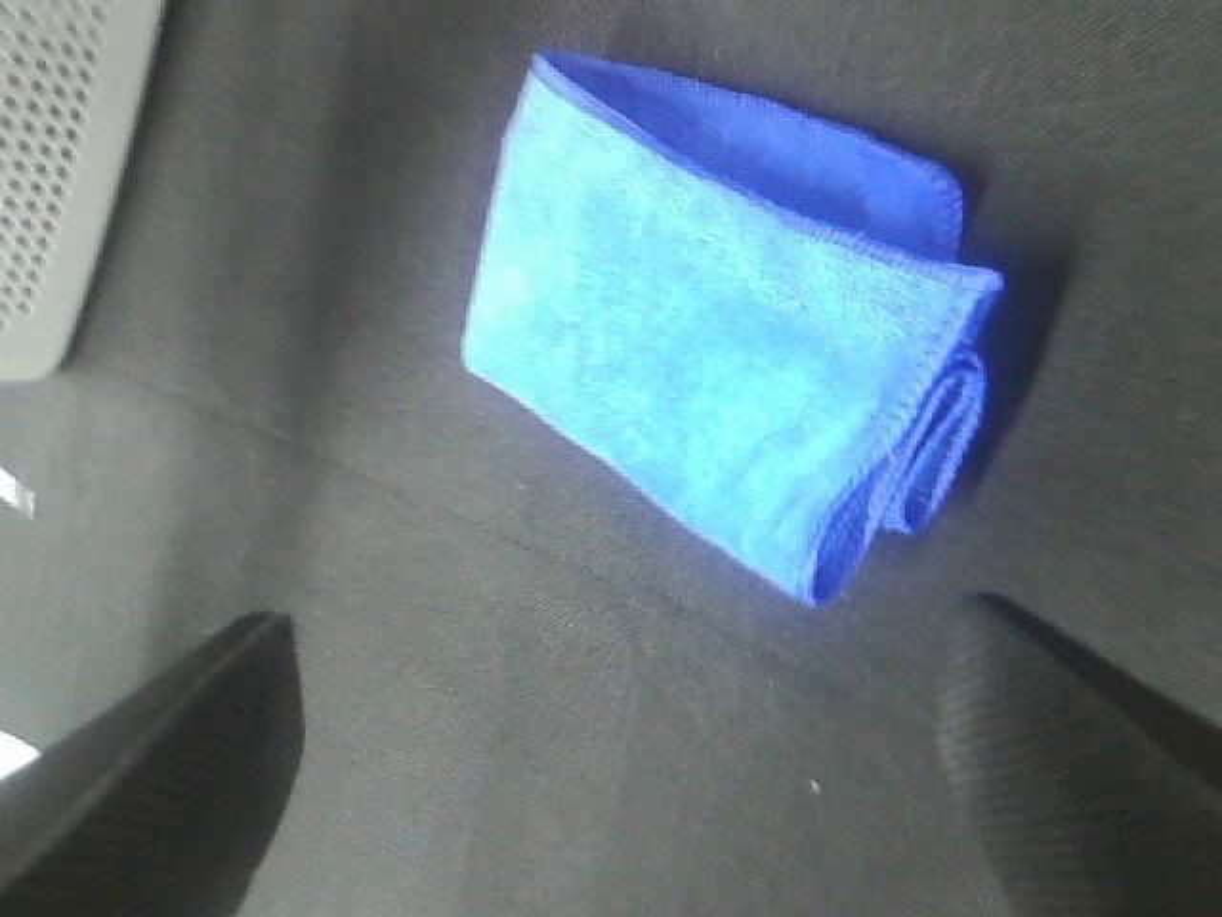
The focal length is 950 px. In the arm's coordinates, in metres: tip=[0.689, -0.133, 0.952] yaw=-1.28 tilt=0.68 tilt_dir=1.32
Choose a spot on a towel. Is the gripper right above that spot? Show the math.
Towel: at (722, 291)
Going straight down, the gripper lands at: (984, 515)
Error right in the picture ≈ -0.067 m
Error up in the picture ≈ 0.067 m
Picture right, in the arm's axes = (cos(yaw), sin(yaw)) = (cos(-1.28), sin(-1.28)) = (0.287, -0.958)
Picture up, in the arm's axes = (-sin(yaw), cos(yaw)) = (0.958, 0.287)
Move = error right * picture right + error up * picture up = -0.067 * (0.287, -0.958) + 0.067 * (0.958, 0.287) = (0.045, 0.083) m
New position = tip + move = (0.689, -0.133) + (0.045, 0.083) = (0.734, -0.050) m
Length of the move = sqrt(0.045^2 + 0.083^2) = 0.094 m
Lined up (within 0.02 m)? 0.094 >= 0.02, so no
